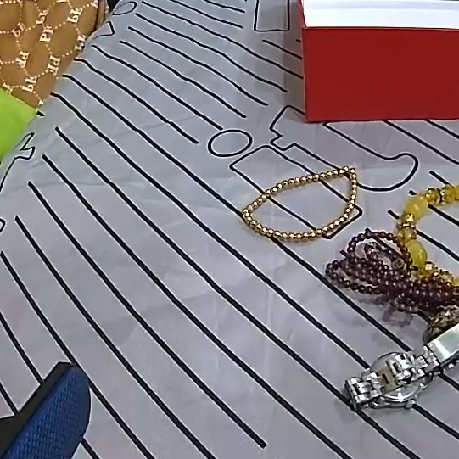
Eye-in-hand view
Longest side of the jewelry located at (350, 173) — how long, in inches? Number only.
2.4
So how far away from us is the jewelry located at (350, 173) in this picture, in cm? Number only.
28.7
